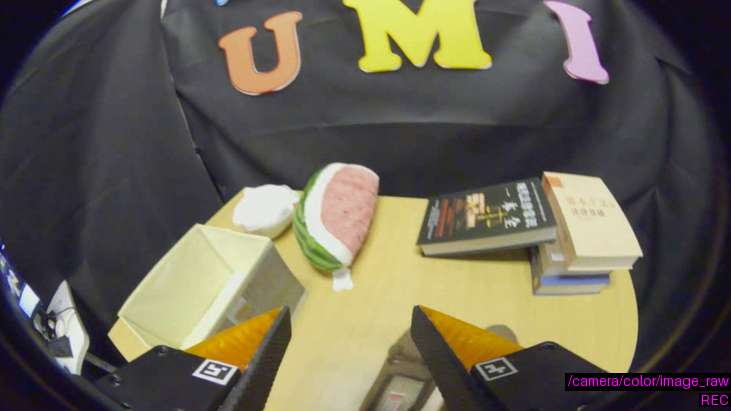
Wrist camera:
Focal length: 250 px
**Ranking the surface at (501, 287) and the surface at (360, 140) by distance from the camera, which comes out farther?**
The surface at (360, 140) lies farther out.

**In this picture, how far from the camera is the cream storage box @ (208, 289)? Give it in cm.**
Estimated at 40.5 centimeters.

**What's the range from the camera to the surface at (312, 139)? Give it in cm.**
Depth: 76.9 centimeters.

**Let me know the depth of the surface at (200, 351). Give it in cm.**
It's roughly 7.4 centimeters from the lens.

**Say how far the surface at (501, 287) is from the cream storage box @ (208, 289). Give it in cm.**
Roughly 56.2 centimeters.

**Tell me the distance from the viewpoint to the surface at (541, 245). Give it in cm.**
35.8 centimeters or so.

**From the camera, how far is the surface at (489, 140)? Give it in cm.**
I'd estimate 61.1 centimeters.

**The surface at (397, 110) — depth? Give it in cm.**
64.2 centimeters.

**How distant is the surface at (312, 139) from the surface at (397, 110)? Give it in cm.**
Roughly 29.6 centimeters in a straight line.

